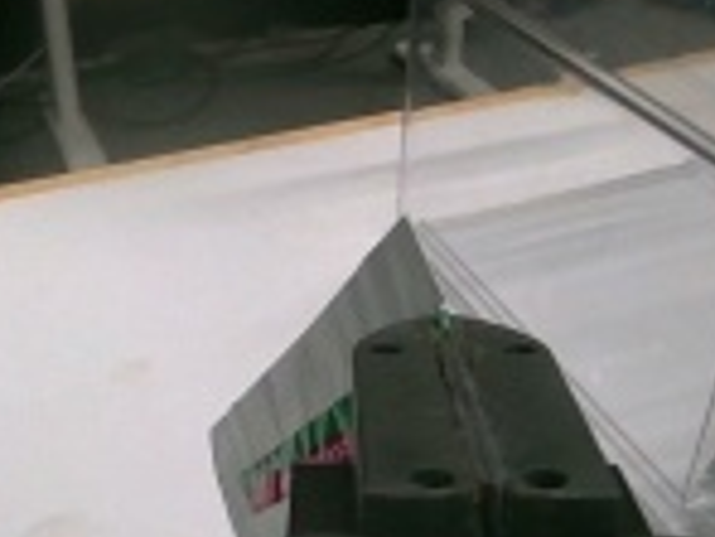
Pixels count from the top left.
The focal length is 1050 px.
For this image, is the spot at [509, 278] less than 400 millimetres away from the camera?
Yes
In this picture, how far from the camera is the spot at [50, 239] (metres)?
~0.397 metres
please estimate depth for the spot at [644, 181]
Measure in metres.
~0.259 metres
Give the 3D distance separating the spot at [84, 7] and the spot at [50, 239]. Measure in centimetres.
~177.3 centimetres
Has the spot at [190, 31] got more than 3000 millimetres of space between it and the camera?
No
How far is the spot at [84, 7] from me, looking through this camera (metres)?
~2.051 metres
